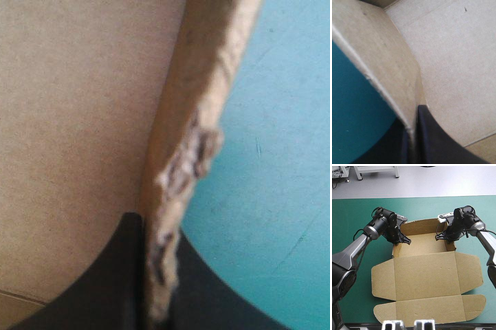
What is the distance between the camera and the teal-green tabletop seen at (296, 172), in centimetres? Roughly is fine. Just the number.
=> 17
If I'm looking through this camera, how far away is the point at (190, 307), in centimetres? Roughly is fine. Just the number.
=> 7
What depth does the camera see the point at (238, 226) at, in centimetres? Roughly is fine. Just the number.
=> 17
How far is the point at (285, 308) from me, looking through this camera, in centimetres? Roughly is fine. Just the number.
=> 18
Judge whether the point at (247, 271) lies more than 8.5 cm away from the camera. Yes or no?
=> yes
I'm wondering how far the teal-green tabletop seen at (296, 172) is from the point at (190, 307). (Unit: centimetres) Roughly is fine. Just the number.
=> 12
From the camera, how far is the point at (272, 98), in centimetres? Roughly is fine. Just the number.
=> 16
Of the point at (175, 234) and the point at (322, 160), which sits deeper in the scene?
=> point at (322, 160)
